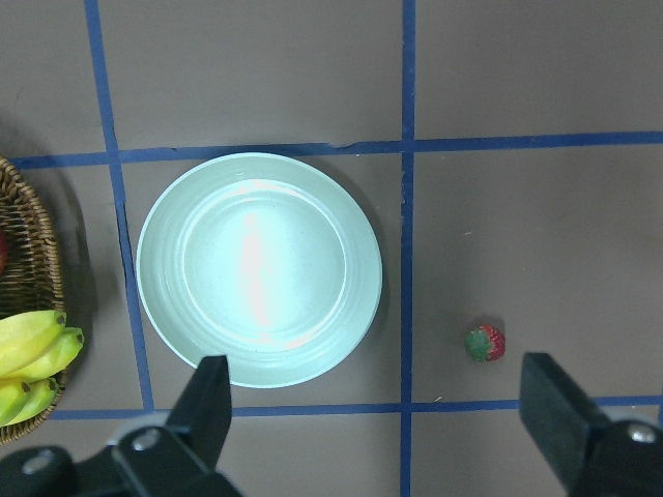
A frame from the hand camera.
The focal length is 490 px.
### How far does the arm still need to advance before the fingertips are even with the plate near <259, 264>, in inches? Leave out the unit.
9.7

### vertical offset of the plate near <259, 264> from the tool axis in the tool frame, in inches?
down: 1.1

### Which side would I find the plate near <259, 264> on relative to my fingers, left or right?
left

